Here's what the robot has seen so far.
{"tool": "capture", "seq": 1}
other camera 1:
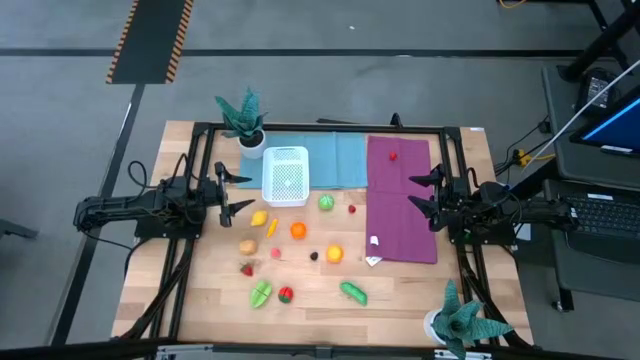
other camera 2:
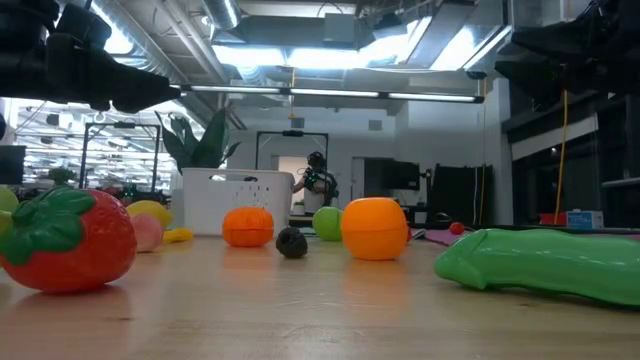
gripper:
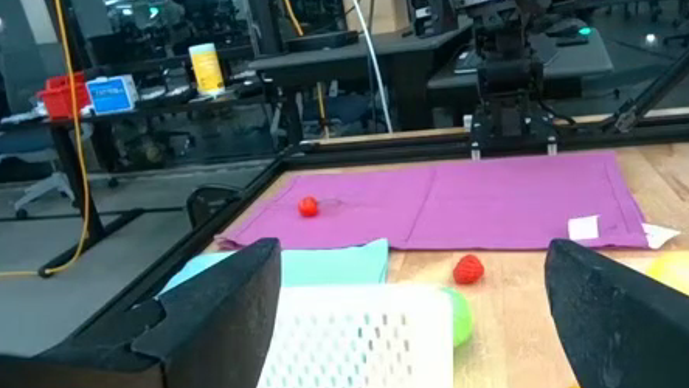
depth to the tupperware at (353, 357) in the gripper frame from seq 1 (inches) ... 12.4
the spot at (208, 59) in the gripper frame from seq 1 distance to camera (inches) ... 86.0
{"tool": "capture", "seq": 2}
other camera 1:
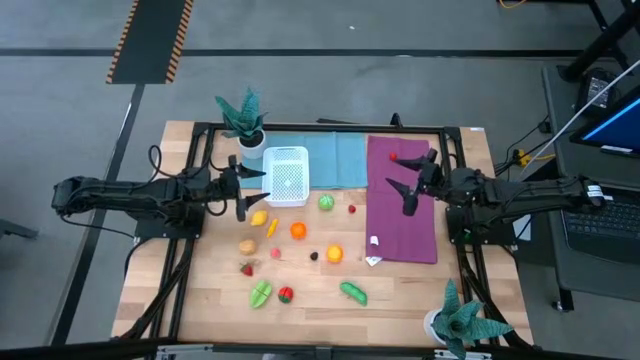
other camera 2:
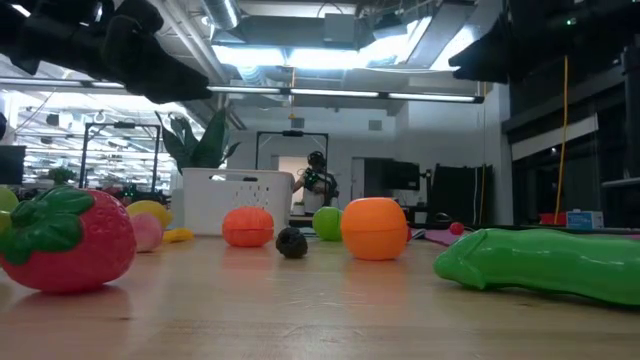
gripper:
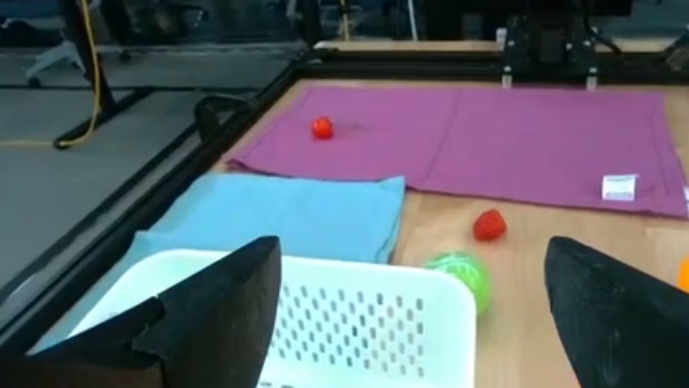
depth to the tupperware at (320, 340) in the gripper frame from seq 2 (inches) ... 12.1
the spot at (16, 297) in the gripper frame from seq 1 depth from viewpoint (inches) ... 97.9
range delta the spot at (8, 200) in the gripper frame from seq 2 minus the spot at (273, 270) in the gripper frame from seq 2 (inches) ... 85.0
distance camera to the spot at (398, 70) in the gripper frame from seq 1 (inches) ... 42.0
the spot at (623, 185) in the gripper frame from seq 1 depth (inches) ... 21.8
